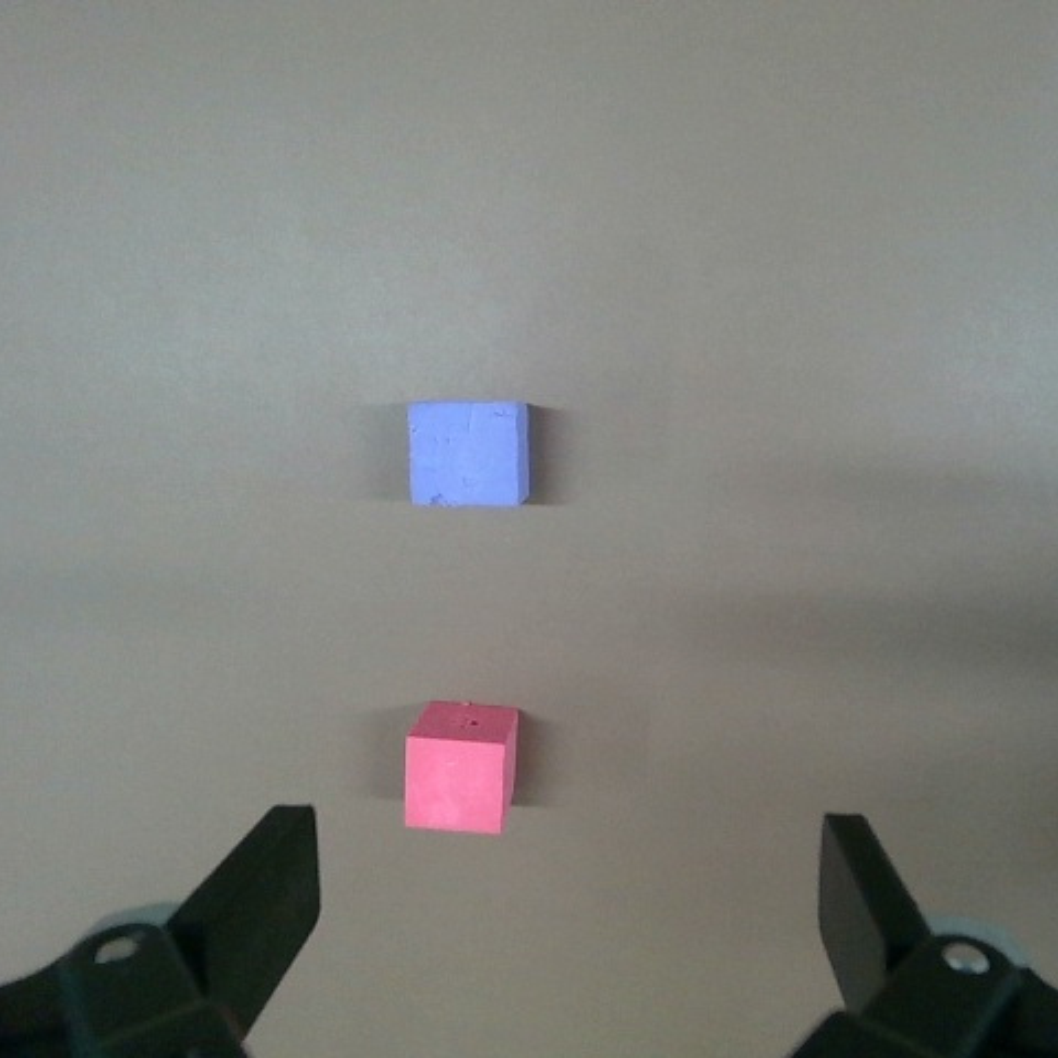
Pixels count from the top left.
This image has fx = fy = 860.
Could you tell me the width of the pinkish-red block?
It's about 6.5cm across.
